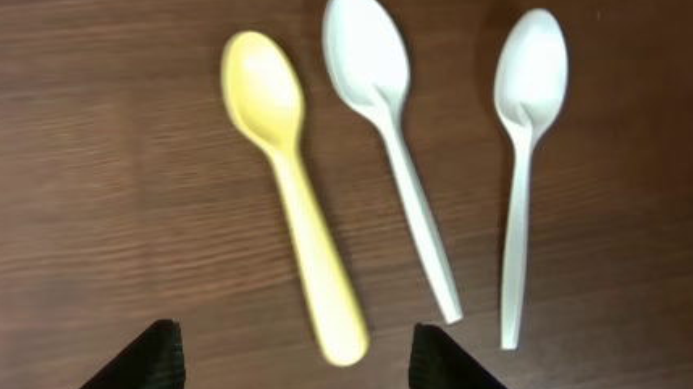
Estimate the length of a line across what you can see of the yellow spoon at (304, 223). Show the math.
True size ≈ 16.2 cm
Endpoints: (241, 32), (352, 364)
Apparent size = √((352 - 241)² + (364 - 32)²) = 350 px
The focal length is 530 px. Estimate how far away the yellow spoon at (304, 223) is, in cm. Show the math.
Distance = focal length × true size / apparent size = 530 × 16.2 / 350 = 24.5 cm
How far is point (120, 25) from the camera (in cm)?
24.0
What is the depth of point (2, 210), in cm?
23.0
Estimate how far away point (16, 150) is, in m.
0.231
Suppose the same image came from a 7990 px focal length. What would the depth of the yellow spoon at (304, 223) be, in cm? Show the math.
Distance = focal length × true size / apparent size = 7990 × 16.2 / 350 = 369.8 cm
